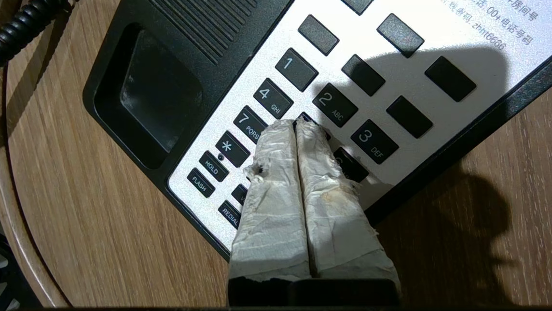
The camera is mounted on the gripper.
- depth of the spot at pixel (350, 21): 11.1 cm
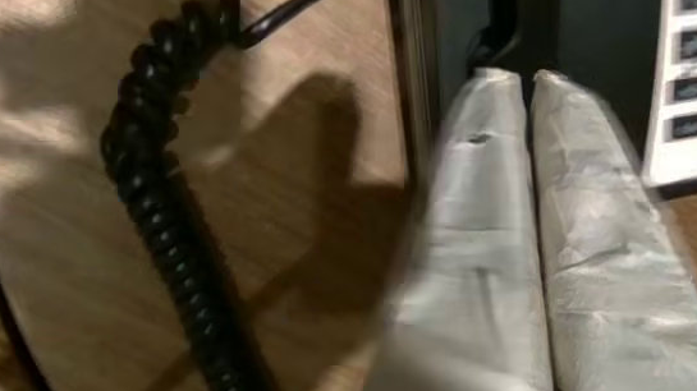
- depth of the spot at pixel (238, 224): 26.9 cm
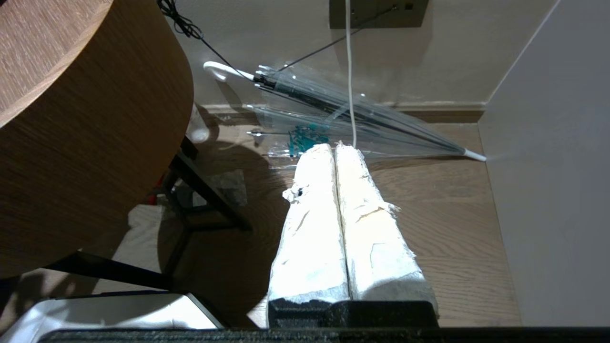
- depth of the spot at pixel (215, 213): 75.3 cm
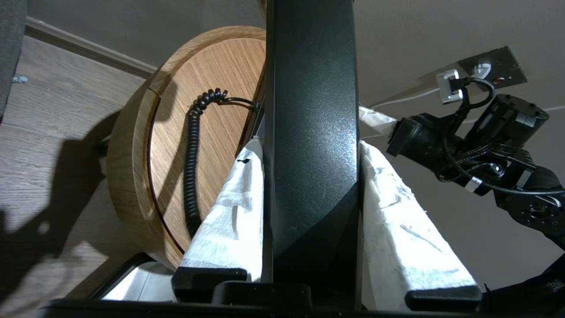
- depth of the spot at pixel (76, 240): 75.5 cm
